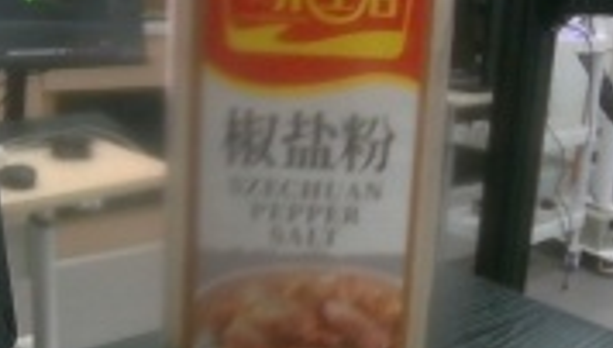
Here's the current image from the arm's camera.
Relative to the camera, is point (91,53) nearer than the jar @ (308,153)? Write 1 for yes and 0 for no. 0
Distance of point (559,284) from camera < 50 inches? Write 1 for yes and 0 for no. 0
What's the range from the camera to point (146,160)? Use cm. 155.1
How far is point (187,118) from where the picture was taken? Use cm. 17.8
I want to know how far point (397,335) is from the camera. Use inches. 7.4
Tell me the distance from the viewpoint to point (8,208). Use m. 1.246
